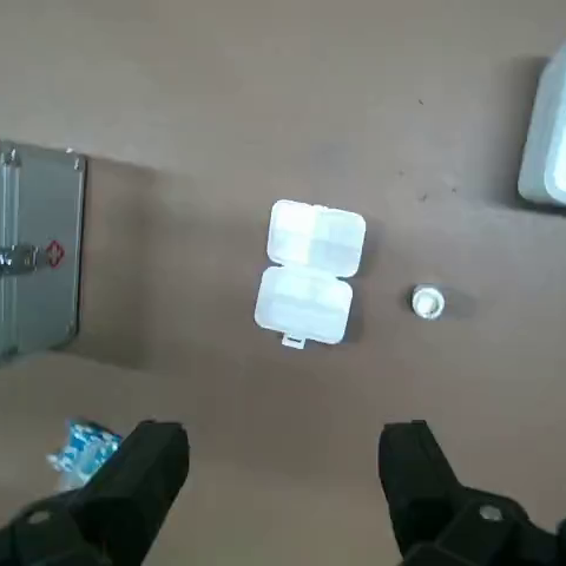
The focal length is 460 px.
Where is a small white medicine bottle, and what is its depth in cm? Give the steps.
Location: (427, 302)
Endpoints: (410, 302), (445, 302)
Span in the image = 445 − 410 = 35 px
True span ≈ 3.5 cm
Distance from the camera = focal length × true span ÷ span in the image = 460 × 3.5 ÷ 35 = 46.0 cm
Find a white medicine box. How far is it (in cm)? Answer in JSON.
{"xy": [310, 271], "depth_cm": 53.5}
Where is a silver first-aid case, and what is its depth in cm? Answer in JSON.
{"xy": [4, 252], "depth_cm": 47.4}
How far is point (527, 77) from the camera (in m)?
0.47
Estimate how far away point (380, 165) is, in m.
0.51
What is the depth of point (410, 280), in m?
0.53
